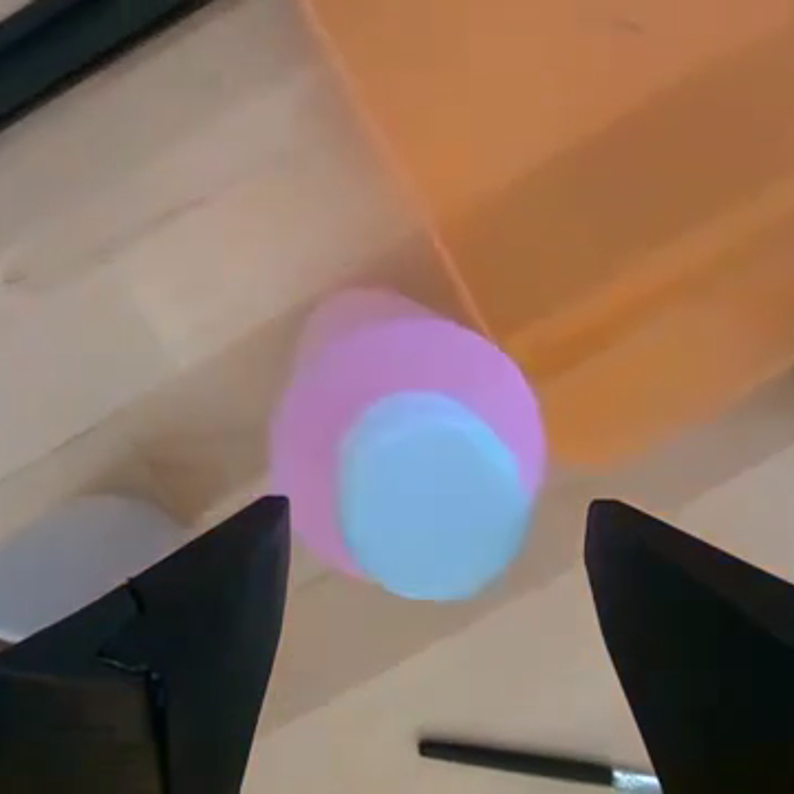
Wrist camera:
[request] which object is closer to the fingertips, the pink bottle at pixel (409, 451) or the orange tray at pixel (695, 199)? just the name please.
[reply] pink bottle
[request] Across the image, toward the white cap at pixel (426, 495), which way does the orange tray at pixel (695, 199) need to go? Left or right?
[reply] left
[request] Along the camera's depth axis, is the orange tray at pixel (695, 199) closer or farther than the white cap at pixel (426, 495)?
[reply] farther
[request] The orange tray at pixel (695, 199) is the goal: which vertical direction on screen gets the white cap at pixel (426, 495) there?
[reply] up
